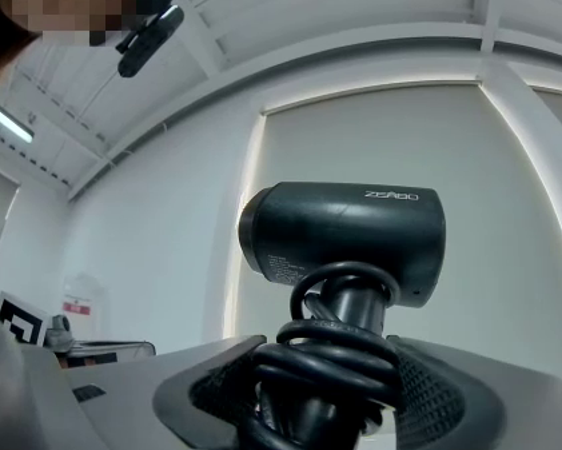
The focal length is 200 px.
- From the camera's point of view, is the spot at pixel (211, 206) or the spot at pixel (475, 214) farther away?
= spot at pixel (211, 206)
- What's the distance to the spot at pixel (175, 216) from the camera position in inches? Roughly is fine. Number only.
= 44
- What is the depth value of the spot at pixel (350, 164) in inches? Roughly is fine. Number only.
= 39
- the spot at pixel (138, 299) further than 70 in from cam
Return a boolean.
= false
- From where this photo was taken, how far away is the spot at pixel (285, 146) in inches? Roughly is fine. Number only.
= 49
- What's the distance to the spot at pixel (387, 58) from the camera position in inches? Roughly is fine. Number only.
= 41
